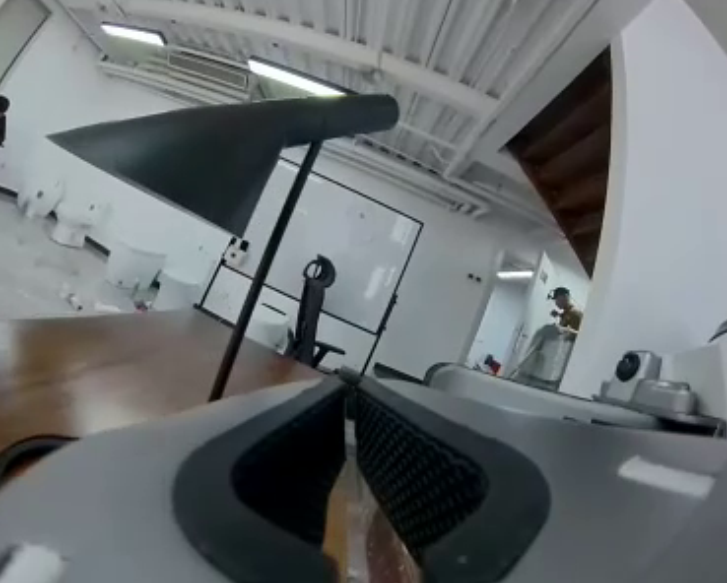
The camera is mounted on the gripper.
Along the camera's viewing axis, the spot at pixel (x=113, y=294) is 2.43 m out.
For the spot at pixel (x=473, y=205) versus the spot at pixel (x=357, y=60), the deeper object is the spot at pixel (x=473, y=205).
The estimated depth of the spot at pixel (x=324, y=280) from the camera is 1.58 m.
